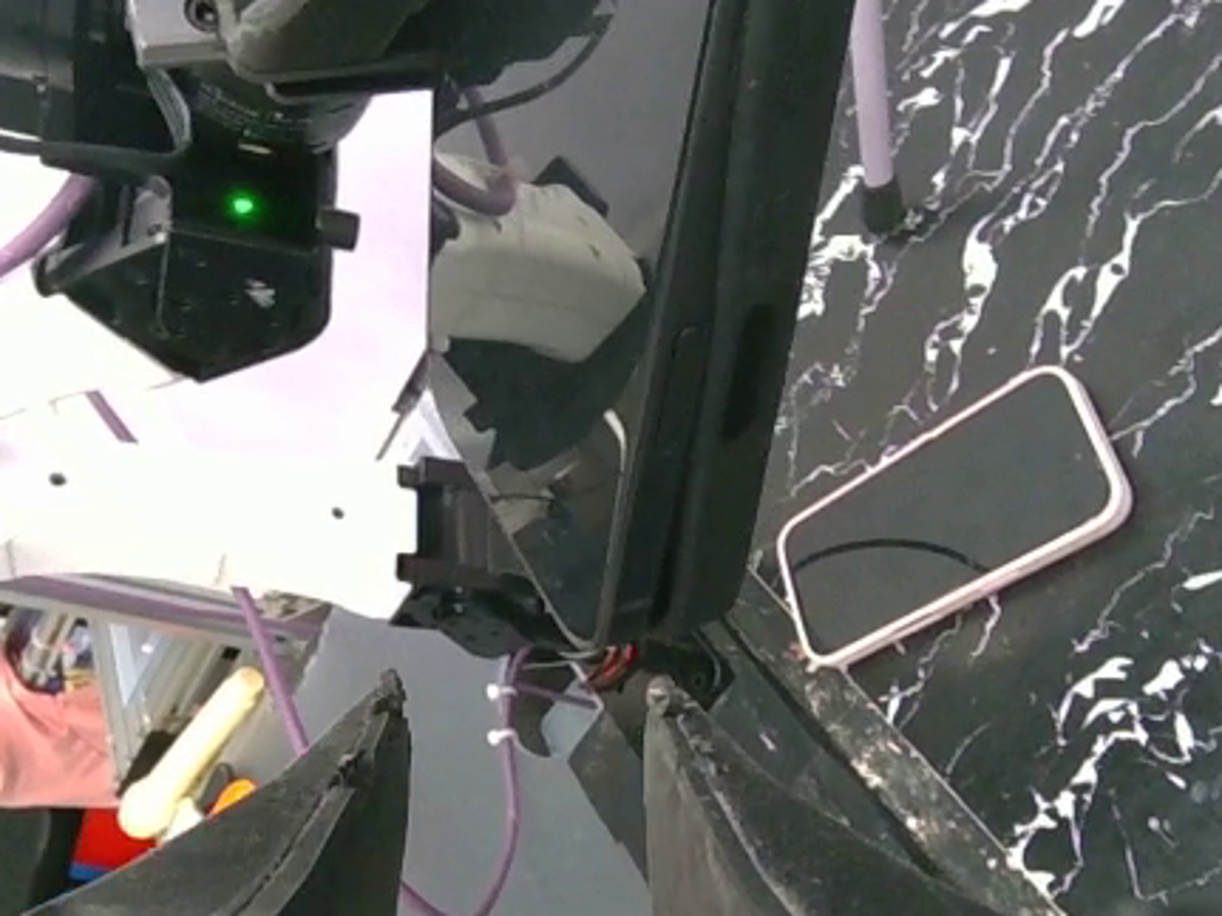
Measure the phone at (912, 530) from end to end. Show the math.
Physical span ≈ 15.6 cm
Opposite edges: (786, 594), (1103, 435)
Apparent span = √((1103 − 786)² + (594 − 435)²) = 355 px
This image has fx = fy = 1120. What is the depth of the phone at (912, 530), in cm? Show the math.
Distance = focal length × physical span ÷ apparent span = 1120 × 15.6 ÷ 355 = 49.2 cm
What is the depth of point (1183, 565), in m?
0.395
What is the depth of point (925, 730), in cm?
46.0
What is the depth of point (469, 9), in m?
0.148
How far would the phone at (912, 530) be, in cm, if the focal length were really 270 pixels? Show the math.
Distance = focal length × physical span ÷ apparent span = 270 × 15.6 ÷ 355 = 11.9 cm
